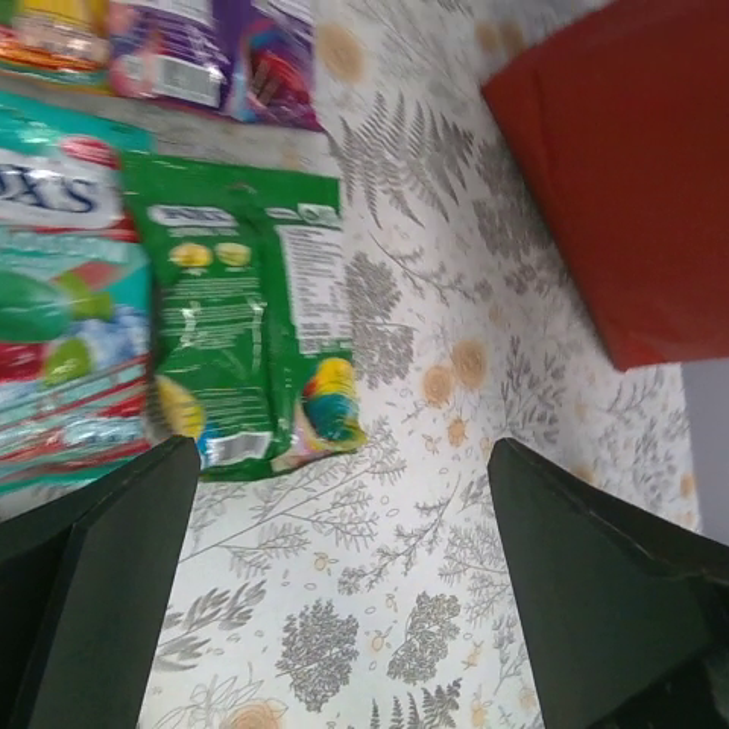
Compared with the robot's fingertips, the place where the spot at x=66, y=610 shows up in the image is lower.
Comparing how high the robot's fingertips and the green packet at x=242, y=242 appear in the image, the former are lower.
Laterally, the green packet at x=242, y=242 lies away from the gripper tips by 54mm to the left.
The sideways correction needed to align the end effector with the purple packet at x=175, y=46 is 87mm to the left.
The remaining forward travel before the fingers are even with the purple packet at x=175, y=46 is 237mm.
